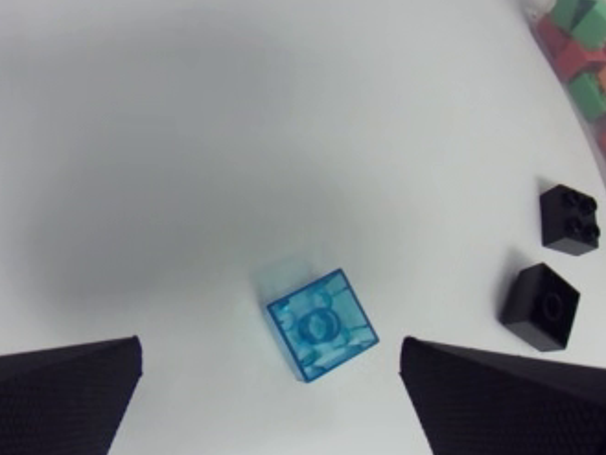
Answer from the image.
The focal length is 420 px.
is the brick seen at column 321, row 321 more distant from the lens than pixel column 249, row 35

No.

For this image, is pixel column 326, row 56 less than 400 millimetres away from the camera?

Yes.

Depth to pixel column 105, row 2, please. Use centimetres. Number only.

19.9

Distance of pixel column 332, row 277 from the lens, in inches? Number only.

6.1

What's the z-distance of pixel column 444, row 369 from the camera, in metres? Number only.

0.083

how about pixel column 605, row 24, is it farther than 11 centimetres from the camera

Yes.

